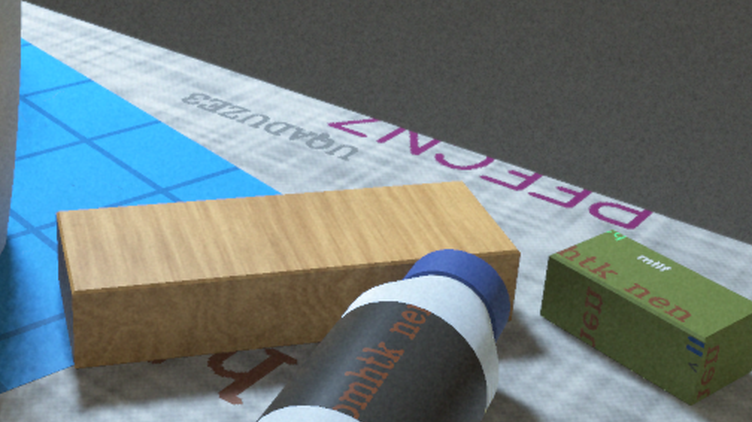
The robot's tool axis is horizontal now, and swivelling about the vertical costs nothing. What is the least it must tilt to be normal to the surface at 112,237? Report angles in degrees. 90
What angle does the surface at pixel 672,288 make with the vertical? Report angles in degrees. 90
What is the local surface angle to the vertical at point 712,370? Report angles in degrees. 0
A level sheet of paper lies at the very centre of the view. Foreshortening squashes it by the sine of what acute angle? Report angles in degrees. 27
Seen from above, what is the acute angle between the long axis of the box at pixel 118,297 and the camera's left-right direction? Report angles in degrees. 18
